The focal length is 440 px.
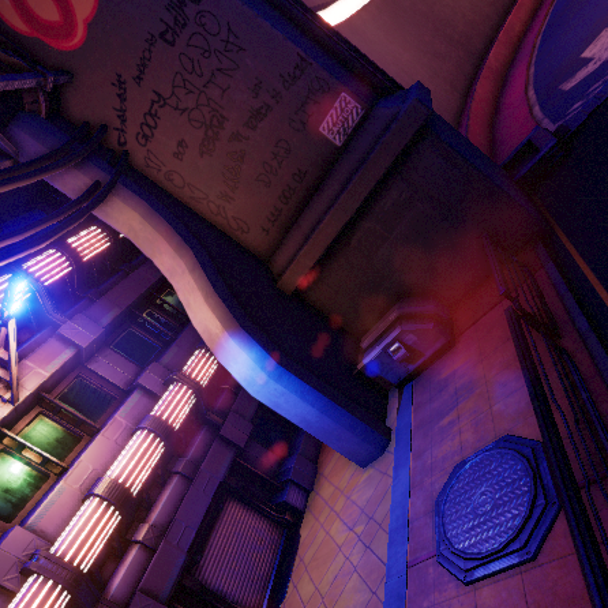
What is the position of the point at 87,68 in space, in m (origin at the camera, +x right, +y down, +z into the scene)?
(-5.11, -5.45, 10.88)

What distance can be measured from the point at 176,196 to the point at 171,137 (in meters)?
1.45

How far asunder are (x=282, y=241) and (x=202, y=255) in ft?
7.86

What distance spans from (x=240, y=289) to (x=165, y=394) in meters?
3.21

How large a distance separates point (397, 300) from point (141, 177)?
7.34 metres

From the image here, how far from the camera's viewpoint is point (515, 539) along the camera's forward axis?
508 centimetres

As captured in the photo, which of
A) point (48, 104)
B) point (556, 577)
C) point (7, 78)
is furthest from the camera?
point (48, 104)

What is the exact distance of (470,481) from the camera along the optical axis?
6.35 metres

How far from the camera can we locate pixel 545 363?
22.6 ft

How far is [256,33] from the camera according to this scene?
32.2ft

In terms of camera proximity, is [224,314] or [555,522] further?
[224,314]

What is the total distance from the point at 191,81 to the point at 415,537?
1051 centimetres

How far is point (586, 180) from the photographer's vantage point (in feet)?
33.0

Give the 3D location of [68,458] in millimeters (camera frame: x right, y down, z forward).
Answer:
(-5151, 3403, 9073)

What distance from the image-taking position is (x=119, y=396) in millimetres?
10867

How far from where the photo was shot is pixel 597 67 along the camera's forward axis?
14.0 metres

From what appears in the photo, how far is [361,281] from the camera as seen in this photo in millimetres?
11413

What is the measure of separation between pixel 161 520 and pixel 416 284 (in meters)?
8.16

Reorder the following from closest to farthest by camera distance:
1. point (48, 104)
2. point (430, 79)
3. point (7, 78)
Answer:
point (7, 78)
point (48, 104)
point (430, 79)

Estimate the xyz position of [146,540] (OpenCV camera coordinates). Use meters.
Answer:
(-3.26, 4.91, 8.43)

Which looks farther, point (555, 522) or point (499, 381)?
point (499, 381)

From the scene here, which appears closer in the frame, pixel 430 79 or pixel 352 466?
pixel 352 466

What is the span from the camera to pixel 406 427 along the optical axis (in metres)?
9.22
